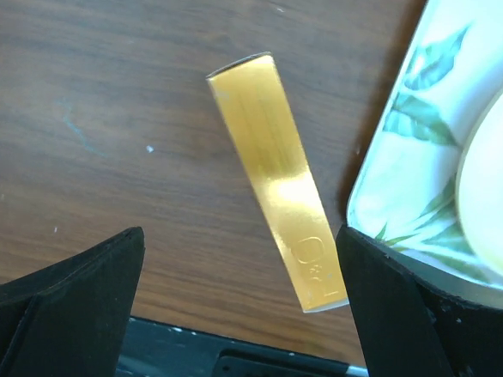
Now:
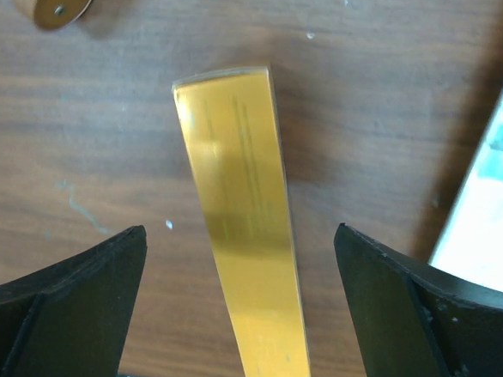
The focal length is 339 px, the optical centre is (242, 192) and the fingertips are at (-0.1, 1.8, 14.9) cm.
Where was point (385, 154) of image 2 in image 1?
[325, 107]
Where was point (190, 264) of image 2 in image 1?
[161, 188]
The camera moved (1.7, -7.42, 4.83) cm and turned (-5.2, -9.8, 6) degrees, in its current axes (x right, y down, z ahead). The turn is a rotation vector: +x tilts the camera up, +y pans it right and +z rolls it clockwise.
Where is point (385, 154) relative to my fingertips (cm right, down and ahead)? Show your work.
Match in image 1: (325, 107)
Lens distortion: small
Corrected for the turn = (325, 107) rotated by (5.2, 9.8, -6) degrees = (381, 55)
Parallax in y = 55 − 154 = -99 px
Pixels from centre = 55 − 192 = -137 px
Depth = (focal length × move down − pixels from centre × move ahead) ÷ parallax = (339 × (-7.42) − (-137) × 4.83) ÷ (-99) = (-2515.38 − (-661.71)) ÷ (-99) = -1853.67 ÷ (-99) = 18.7 cm
Right of the camera = (x − centre x) × depth ÷ focal length = (385 − 242) × 18.7 ÷ 339 = 7.9 cm
Down from the camera = (y − centre y) × depth ÷ focal length = (154 − 192) × 18.7 ÷ 339 = -2.1 cm
From the fingertips = (right, down, depth) − fingertips = (7.9, -2.1, 18.7) − (-0.1, 1.8, 14.9) = (8.0, -3.9, 3.8) cm
Would closing now pinch that exact spot? no
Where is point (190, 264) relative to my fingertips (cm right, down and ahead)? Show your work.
Match in image 1: (161, 188)
Lens distortion: small
Corrected for the turn = (161, 188) rotated by (5.2, 9.8, -6) degrees = (219, 163)
Parallax in y = 163 − 264 = -101 px
Pixels from centre = 163 − 192 = -29 px
Depth = (focal length × move down − pixels from centre × move ahead) ÷ parallax = (339 × (-7.42) − (-29) × 4.83) ÷ (-101) = (-2515.38 − (-140.07)) ÷ (-101) = -2375.31 ÷ (-101) = 23.5 cm
Right of the camera = (x − centre x) × depth ÷ focal length = (190 − 242) × 23.5 ÷ 339 = -3.6 cm
Down from the camera = (y − centre y) × depth ÷ focal length = (264 − 192) × 23.5 ÷ 339 = 5.0 cm
From the fingertips = (right, down, depth) − fingertips = (-3.6, 5.0, 23.5) − (-0.1, 1.8, 14.9) = (-3.5, 3.2, 8.6) cm
Would closing now pinch that exact spot? no
